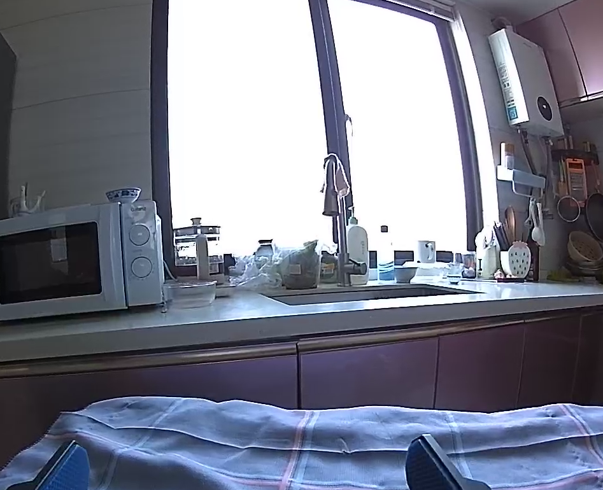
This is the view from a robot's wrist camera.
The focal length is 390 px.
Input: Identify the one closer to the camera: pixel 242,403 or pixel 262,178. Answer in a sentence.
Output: In the depth comparison of pixel 242,403 and pixel 262,178, the closer one is pixel 242,403.
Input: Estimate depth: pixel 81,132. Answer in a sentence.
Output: The image puts pixel 81,132 at a depth of 114.4 cm.
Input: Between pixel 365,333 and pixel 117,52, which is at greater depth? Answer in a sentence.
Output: Between pixel 365,333 and pixel 117,52, the greater distance from the camera belongs to pixel 117,52.
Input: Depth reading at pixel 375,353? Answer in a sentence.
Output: The estimated depth of pixel 375,353 from the camera is 79.5 cm.
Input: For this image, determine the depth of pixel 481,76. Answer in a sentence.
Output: The camera is separated from pixel 481,76 by 171.7 cm.
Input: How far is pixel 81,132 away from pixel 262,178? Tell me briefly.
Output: Straight-line distance, pixel 81,132 to pixel 262,178: 67.4 cm.
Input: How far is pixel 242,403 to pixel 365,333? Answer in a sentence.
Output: distance from pixel 242,403 to pixel 365,333 is roughly 39.7 cm
